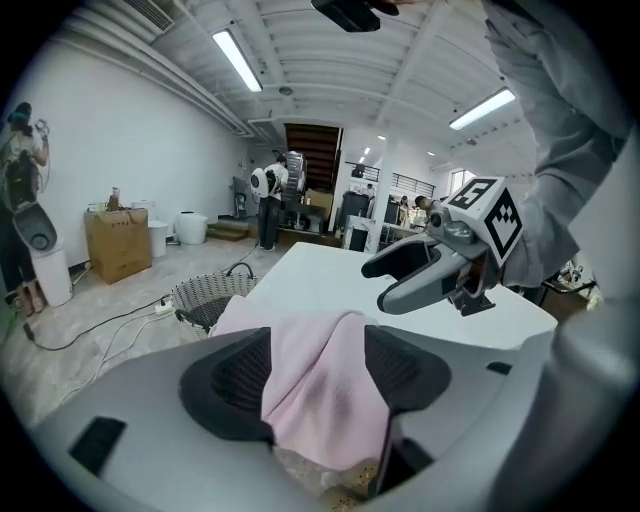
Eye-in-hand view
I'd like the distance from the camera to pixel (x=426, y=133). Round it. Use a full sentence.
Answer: The range from the camera to pixel (x=426, y=133) is 2.2m.
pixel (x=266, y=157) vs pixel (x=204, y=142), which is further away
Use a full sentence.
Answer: Of the pair pixel (x=266, y=157) and pixel (x=204, y=142), the one farther out is pixel (x=266, y=157).
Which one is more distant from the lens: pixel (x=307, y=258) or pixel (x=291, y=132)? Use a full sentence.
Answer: Of the two, pixel (x=307, y=258) and pixel (x=291, y=132), the farther is pixel (x=291, y=132).
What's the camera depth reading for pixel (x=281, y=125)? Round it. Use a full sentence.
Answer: In this image, the depth of pixel (x=281, y=125) is roughly 2.7m.
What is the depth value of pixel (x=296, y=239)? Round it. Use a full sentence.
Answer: From the viewpoint of this photo, pixel (x=296, y=239) is 3.0m away.
